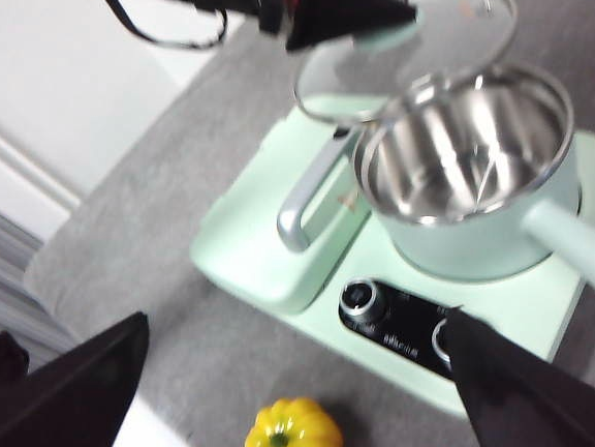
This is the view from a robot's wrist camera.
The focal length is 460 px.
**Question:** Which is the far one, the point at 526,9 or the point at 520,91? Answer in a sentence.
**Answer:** Between the point at 526,9 and the point at 520,91, the greater distance from the camera belongs to the point at 526,9.

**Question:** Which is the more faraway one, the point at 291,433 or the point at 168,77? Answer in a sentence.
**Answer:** Of the point at 291,433 and the point at 168,77, the camera is farther from the point at 168,77.

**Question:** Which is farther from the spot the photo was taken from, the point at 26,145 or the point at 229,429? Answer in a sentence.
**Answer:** Given the point at 26,145 and the point at 229,429, the farther one from the lens is the point at 26,145.

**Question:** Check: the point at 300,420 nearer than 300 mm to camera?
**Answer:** no

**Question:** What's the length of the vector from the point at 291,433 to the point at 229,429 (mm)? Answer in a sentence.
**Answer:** The distance from the point at 291,433 to the point at 229,429 is 112 mm.

